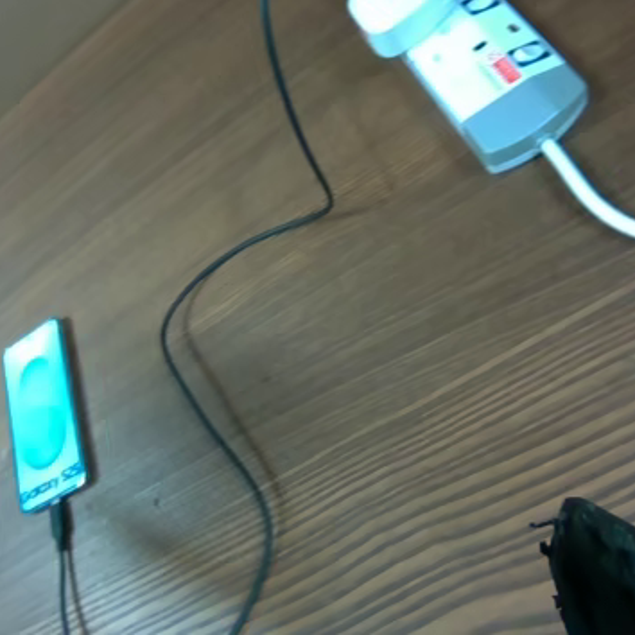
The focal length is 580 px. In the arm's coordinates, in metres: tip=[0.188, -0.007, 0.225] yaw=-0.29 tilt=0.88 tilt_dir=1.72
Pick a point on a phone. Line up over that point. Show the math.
Phone: at (45, 408)
Going straight down, the gripper lands at: (484, 521)
Gap right in the image ≈ -0.324 m
Gap up in the image ≈ 0.082 m
Image right, in the arm's axes = (cos(yaw), sin(yaw)) = (cos(-0.29), sin(-0.29)) = (0.958, -0.286)
Image up, in the arm's axes = (-sin(yaw), cos(yaw)) = (0.286, 0.958)
Move = gap right · image right + gap up · image up = -0.324 · (0.958, -0.286) + 0.082 · (0.286, 0.958) = (-0.287, 0.171) m
Target = tip + move = (0.188, -0.007) + (-0.287, 0.171) = (-0.099, 0.164) m
Distance to move = √((-0.287)² + 0.171²) = 0.334 m
Lined up already (within 0.02 m)? 0.334 ≥ 0.02, so no
